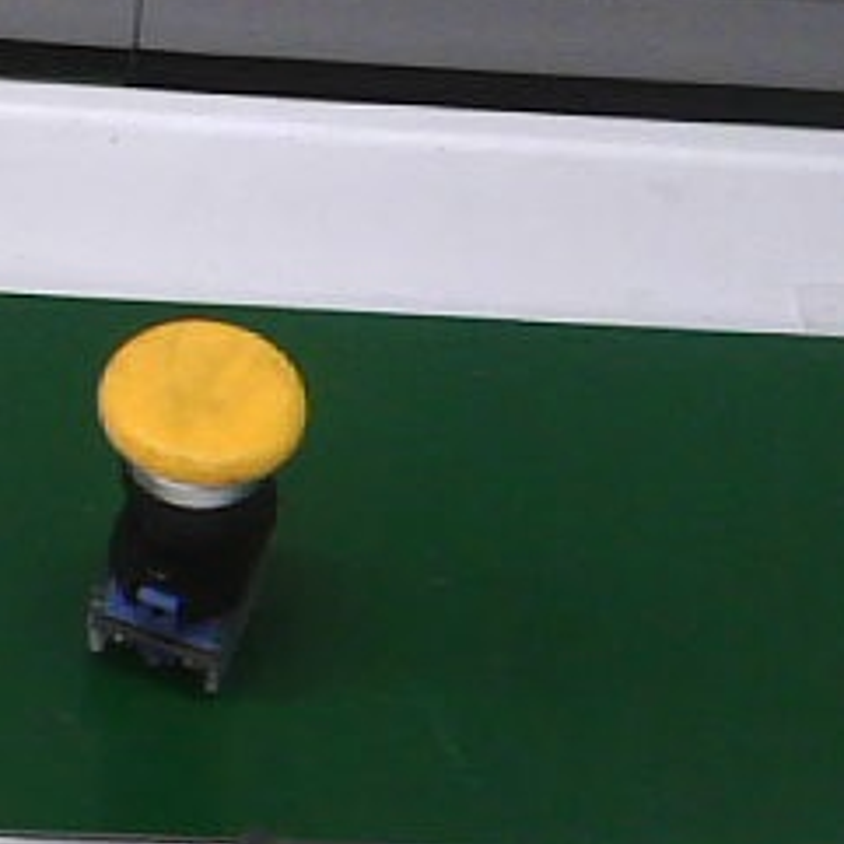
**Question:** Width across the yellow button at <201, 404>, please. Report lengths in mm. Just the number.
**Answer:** 38

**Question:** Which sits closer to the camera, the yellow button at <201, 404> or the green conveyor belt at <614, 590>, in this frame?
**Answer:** yellow button

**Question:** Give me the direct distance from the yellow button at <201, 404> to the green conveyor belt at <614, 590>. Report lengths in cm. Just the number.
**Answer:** 12.4

